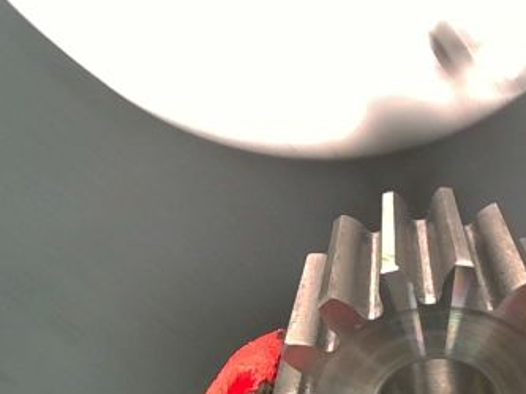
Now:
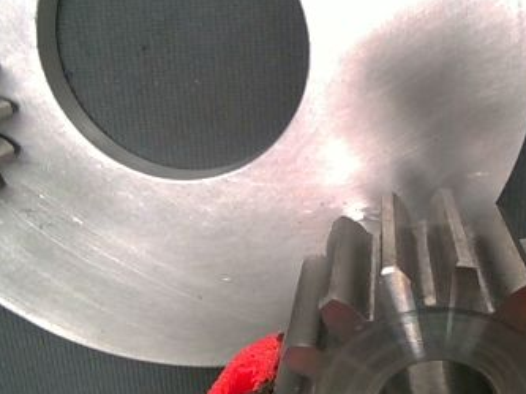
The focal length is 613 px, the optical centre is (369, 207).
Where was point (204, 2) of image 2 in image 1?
out of view
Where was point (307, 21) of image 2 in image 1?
out of view
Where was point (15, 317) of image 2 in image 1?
[35, 55]
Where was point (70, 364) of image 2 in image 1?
[88, 121]
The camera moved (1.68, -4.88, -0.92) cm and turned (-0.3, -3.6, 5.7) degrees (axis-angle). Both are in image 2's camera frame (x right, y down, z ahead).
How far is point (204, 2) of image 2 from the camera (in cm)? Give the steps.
Match in image 1: out of view, so can't triangulate
Estimated depth ≈ 11.2 cm
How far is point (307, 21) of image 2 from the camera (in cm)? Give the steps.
Match in image 1: out of view, so can't triangulate
Estimated depth ≈ 10.8 cm
